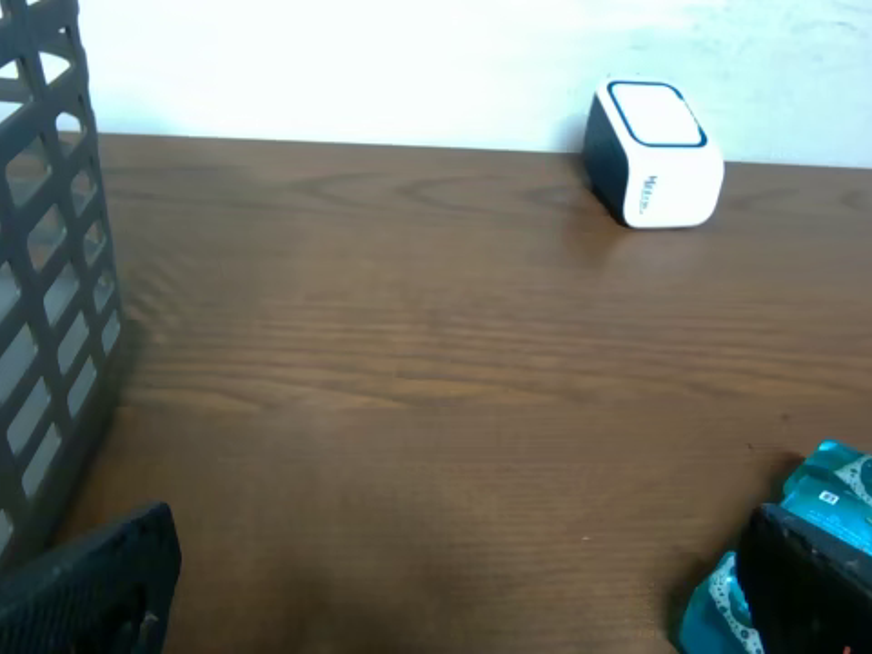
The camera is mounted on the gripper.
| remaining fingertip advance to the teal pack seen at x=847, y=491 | 0.091 metres |
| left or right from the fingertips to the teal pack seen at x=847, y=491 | Right |
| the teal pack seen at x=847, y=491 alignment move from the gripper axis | Right: 0.141 metres / down: 0.071 metres |
